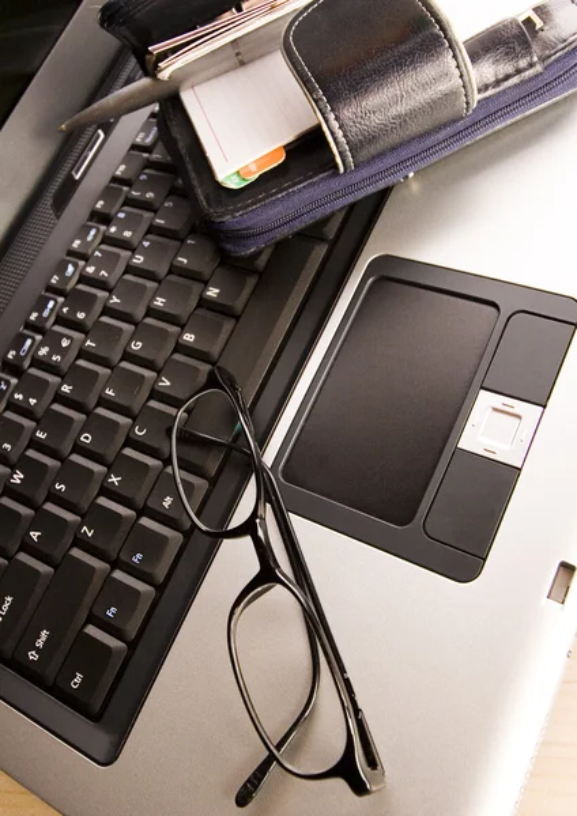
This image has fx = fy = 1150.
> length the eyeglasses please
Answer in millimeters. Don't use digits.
one hundred thirty-two millimetres
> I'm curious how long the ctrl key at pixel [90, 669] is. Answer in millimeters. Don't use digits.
twenty-four millimetres
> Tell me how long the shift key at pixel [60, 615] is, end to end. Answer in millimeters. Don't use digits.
forty-two millimetres
